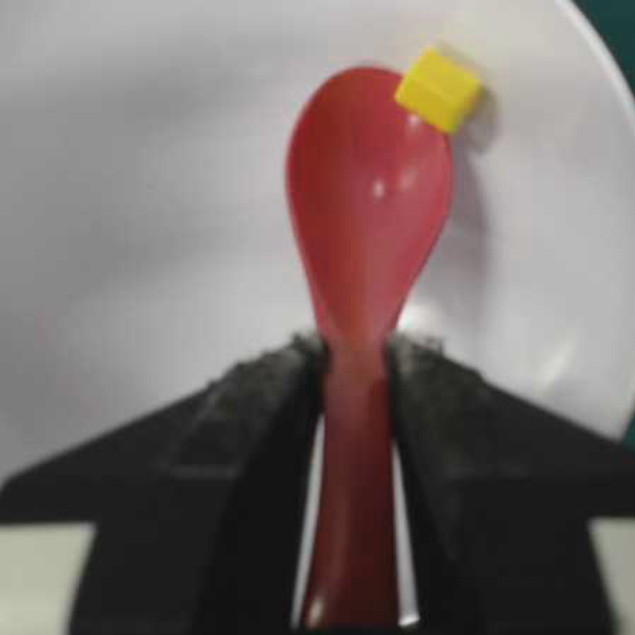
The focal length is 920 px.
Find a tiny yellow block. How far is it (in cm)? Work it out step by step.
Position in the image: (437, 89)
Edge pixels: (409, 70), (470, 111)
Apparent span = √((470 − 409)² + (111 − 70)²) = 73 px
True span ≈ 1.6 cm
Depth = focal length × true span / apparent span = 920 × 1.6 / 73 = 20.2 cm
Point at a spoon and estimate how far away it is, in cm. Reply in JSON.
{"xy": [368, 205], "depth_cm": 18.5}
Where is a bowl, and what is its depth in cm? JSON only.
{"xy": [105, 235], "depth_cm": 21.9}
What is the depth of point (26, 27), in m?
0.188
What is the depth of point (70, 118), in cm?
20.6
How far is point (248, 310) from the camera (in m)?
0.231
